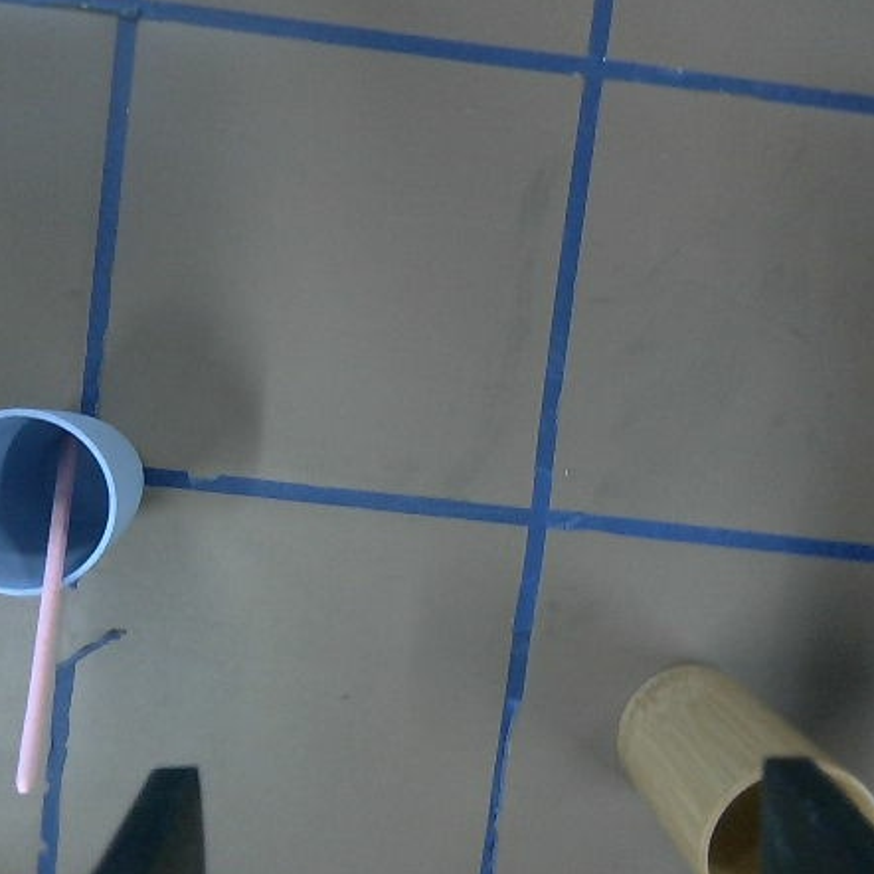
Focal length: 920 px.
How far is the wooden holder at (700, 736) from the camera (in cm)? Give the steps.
Actual size ≈ 7.6 cm
Edges: (670, 836), (796, 731)
Size in the image = √((796 − 670)² + (836 − 731)²) = 164 px
Distance from the camera = focal length × actual size ÷ size in the image = 920 × 7.6 ÷ 164 = 42.6 cm
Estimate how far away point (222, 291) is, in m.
0.484
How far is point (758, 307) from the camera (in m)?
0.497
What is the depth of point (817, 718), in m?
0.518
